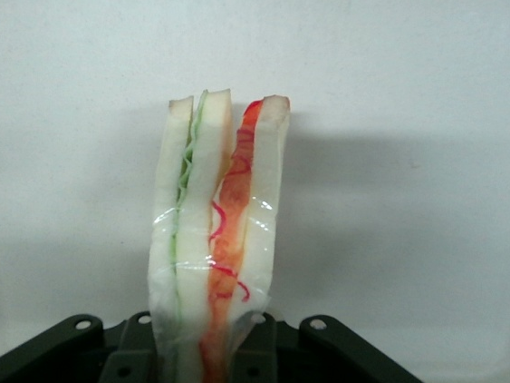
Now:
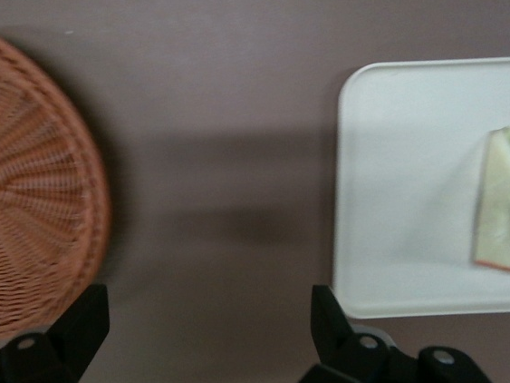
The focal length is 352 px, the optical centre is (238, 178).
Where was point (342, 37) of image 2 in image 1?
out of view
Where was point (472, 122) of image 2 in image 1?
[167, 72]
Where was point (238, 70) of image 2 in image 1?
out of view
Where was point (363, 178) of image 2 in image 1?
out of view
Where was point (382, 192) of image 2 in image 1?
[35, 186]
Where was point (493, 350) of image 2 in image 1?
out of view
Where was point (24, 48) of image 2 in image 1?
out of view
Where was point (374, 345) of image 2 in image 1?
on the gripper
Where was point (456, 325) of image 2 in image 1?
out of view
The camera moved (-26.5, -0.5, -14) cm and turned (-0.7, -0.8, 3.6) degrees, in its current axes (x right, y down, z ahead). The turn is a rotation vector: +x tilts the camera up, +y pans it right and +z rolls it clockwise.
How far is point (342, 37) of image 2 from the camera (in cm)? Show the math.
In image 1: out of view, so can't triangulate
Depth ≈ 31.6 cm
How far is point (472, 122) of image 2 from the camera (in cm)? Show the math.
In image 1: (167, 72)
Lens distortion: small
With the camera's turn undone = (167, 72) rotated by (0.7, 0.8, -3.6) degrees = (165, 72)
Parallax in x = 165 − 472 = -307 px
Pixels from centre = 165 − 238 = -73 px
Depth = (focal length × move right − pixels from centre × move ahead) ÷ parallax = (352 × (-26.5) − (-73) × (-14)) ÷ (-307) = (-9328 − 1022) ÷ (-307) = -10350 ÷ (-307) = 33.7 cm
